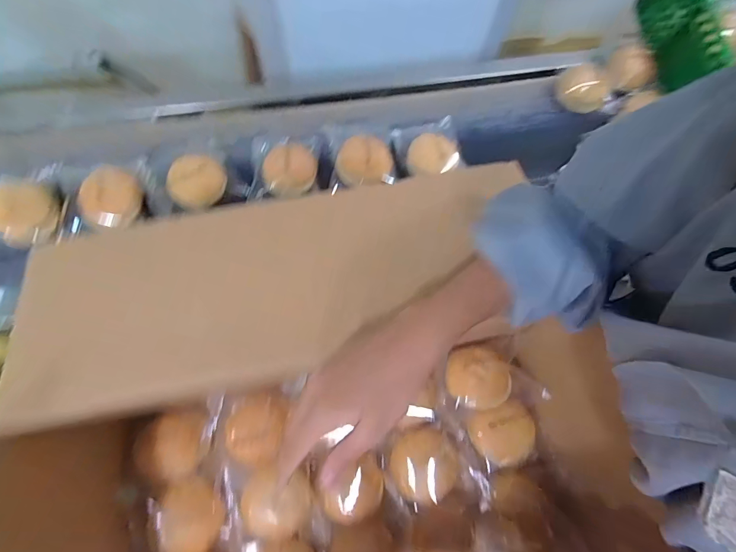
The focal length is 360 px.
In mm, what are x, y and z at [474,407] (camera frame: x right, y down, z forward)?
(160, 199, 550)

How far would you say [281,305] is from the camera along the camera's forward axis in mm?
390

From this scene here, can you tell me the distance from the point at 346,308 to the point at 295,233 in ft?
0.323

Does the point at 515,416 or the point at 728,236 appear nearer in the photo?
the point at 728,236

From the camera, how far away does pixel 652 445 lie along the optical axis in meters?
0.213

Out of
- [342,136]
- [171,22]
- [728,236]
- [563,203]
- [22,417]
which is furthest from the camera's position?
[171,22]

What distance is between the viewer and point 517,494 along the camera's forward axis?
51.4cm

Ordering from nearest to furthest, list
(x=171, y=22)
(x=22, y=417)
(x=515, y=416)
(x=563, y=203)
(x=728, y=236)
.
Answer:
1. (x=728, y=236)
2. (x=563, y=203)
3. (x=22, y=417)
4. (x=515, y=416)
5. (x=171, y=22)

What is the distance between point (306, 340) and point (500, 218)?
0.229m

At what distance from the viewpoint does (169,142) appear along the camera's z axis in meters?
0.690

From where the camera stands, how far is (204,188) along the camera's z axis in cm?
64.0

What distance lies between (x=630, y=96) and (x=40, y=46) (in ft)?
5.944

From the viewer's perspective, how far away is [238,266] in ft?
1.267

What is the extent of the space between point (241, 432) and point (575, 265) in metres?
0.469

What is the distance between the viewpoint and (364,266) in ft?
1.313

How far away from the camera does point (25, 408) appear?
34.6 centimetres

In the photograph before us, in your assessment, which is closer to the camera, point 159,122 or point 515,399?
point 515,399

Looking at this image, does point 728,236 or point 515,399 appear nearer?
point 728,236

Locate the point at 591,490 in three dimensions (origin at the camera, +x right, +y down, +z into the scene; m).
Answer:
(0.286, 0.276, 0.468)

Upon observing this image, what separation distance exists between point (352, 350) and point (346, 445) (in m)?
0.066

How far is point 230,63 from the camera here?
3.401 feet

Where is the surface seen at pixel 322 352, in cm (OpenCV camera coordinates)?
(-4.8, 8.1, 38.5)

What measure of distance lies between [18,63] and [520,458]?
1952 mm
